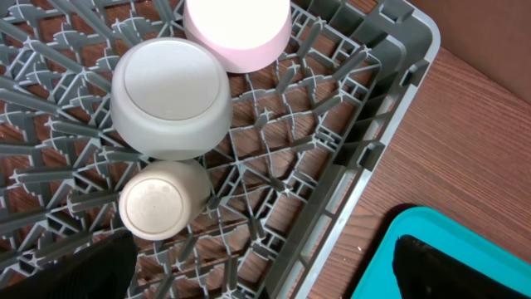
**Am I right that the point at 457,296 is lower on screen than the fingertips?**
Yes

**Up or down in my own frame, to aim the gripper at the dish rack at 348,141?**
Down

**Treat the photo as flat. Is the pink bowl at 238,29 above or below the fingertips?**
Above

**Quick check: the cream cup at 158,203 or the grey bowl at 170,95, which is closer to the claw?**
The cream cup

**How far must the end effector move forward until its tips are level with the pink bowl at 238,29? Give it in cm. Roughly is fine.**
21cm

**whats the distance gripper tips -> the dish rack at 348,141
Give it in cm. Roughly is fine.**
26cm

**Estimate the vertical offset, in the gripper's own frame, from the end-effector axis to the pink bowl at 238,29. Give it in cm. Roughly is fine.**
Up 6cm

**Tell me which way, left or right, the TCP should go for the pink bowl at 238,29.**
Left

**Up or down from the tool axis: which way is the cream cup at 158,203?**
Down

